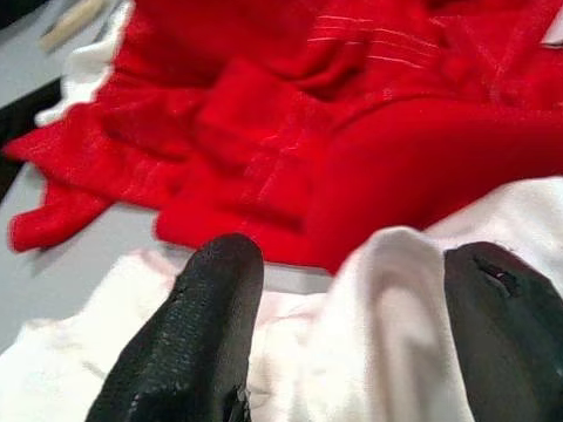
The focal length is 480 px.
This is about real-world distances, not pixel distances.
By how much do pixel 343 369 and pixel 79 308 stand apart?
0.820 feet

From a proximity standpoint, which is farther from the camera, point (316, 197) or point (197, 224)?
point (197, 224)

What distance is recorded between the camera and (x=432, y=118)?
152mm

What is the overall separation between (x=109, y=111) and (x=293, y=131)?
7.48 inches

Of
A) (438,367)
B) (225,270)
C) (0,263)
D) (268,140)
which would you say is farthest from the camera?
(0,263)

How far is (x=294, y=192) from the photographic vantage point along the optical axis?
9.32 inches

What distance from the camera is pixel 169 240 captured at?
28.9 centimetres

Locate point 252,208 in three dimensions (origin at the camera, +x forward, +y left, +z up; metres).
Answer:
(0.252, 0.015, 0.001)

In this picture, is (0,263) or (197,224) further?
(0,263)

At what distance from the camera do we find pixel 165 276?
25.8 cm

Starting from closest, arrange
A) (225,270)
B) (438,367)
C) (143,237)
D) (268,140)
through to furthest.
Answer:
(225,270), (438,367), (268,140), (143,237)

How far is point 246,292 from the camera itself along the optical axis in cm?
8.7

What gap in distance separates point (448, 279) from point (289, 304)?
11.4cm

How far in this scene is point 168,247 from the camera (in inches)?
11.83

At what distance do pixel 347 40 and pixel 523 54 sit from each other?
3.36 inches

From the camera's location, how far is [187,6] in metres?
0.291

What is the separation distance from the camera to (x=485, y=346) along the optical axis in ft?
0.255

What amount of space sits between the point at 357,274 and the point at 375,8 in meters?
0.167

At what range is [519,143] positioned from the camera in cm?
14.2

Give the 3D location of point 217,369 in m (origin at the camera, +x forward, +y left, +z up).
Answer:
(0.067, 0.009, -0.022)

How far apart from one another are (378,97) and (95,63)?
1.448ft

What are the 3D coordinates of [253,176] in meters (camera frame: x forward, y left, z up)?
(0.254, 0.014, 0.018)

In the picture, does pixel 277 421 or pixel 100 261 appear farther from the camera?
pixel 100 261
